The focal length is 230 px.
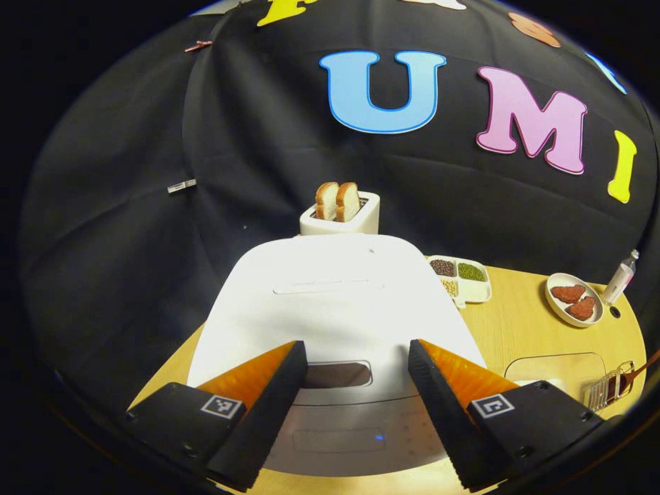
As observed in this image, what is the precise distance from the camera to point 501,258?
524 millimetres

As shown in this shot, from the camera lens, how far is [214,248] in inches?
30.10

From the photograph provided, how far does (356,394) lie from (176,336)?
2.824 ft

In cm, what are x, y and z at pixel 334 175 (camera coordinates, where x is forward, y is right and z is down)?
(59.6, 0.9, -22.4)

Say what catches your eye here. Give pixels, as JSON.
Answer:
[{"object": "lid-release button", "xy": [338, 374]}, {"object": "white rice cooker", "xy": [338, 307]}]

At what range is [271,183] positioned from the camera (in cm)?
65.6

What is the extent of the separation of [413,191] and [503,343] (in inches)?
17.93

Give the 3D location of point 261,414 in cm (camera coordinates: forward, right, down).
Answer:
(6.9, -3.3, 8.0)

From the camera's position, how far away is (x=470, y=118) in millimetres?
393

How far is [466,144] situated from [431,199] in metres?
0.193

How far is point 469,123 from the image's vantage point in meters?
0.399

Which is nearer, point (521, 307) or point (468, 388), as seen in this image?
point (468, 388)

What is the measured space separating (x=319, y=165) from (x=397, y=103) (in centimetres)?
28.5

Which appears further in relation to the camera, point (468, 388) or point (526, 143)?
point (526, 143)

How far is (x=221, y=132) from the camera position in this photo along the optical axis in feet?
1.894

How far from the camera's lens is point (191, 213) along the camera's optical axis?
679 millimetres

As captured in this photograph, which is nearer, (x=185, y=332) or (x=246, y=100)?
(x=246, y=100)

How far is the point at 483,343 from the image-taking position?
30.7 centimetres
